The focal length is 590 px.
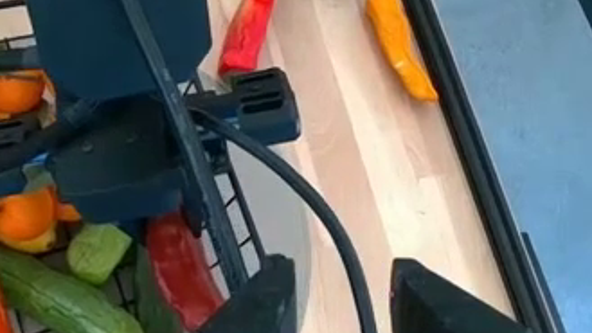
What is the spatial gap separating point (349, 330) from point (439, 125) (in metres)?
0.227

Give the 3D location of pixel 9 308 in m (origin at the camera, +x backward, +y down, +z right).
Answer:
(-0.410, 0.103, -0.208)

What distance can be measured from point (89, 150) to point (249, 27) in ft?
0.973

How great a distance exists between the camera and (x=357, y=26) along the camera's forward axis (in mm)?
602

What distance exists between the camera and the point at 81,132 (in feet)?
0.878

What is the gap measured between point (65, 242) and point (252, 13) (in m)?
0.260

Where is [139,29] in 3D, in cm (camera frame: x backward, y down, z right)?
(-20.9, -4.9, -5.6)

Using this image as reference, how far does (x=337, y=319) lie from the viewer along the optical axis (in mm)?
491

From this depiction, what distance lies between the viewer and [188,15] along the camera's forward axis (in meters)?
0.222

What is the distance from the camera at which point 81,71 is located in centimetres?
22.0

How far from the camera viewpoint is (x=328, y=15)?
0.597 meters

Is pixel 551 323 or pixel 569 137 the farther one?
pixel 569 137

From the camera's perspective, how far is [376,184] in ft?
1.790

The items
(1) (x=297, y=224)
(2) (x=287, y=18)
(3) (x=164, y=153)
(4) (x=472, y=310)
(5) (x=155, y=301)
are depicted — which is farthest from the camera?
(2) (x=287, y=18)

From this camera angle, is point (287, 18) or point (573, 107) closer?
point (287, 18)

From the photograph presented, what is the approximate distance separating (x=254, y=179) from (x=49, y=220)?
0.605 feet

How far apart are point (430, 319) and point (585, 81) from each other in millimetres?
1911

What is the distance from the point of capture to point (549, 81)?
1729 mm

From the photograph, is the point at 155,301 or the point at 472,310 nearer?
the point at 472,310

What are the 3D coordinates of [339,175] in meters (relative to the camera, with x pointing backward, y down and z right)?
(-0.538, 0.009, 0.039)

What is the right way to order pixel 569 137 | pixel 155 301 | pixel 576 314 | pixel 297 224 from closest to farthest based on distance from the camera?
pixel 155 301 → pixel 297 224 → pixel 576 314 → pixel 569 137

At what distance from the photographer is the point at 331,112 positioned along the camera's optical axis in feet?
1.835

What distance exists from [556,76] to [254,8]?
4.767ft
